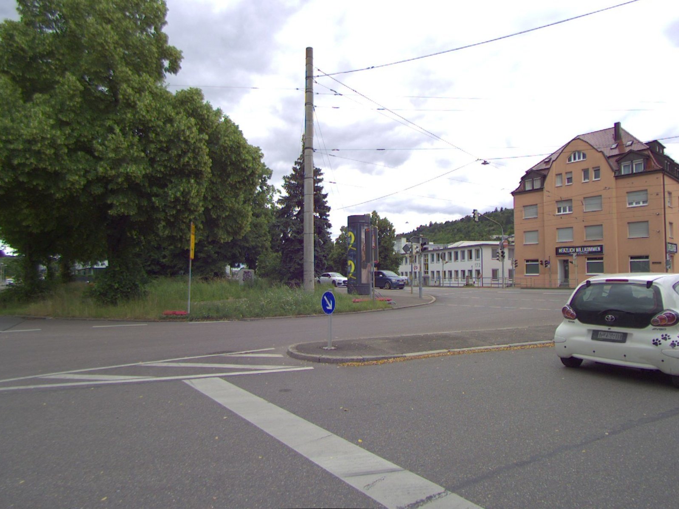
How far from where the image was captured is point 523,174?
5398 cm

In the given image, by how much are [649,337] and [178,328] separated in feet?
32.7

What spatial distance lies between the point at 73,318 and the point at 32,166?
6.72m

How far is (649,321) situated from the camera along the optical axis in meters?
5.40

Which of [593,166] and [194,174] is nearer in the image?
[194,174]

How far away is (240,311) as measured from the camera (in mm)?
15625

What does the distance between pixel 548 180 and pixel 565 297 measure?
168 ft

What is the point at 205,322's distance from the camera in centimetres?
1299

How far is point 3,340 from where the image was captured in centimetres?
868

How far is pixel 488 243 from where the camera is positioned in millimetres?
68815

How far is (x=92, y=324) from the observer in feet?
39.4

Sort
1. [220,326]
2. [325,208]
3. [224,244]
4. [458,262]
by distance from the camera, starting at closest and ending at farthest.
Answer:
[220,326] → [325,208] → [224,244] → [458,262]

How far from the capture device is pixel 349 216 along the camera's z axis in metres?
26.3

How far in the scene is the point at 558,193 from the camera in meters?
50.5

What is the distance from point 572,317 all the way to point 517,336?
9.03 ft

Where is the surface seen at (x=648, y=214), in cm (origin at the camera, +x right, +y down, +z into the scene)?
(3198, -399, 4416)

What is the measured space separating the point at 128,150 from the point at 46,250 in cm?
1251

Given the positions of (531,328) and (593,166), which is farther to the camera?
(593,166)

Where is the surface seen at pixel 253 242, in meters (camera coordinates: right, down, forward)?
(-7.85, -1.05, 37.98)

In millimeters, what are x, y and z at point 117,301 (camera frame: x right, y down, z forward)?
(-8569, 1738, 15872)

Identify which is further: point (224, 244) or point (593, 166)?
point (593, 166)

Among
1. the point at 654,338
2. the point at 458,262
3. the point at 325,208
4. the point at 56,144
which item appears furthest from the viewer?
the point at 458,262

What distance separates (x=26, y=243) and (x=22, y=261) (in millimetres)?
1211
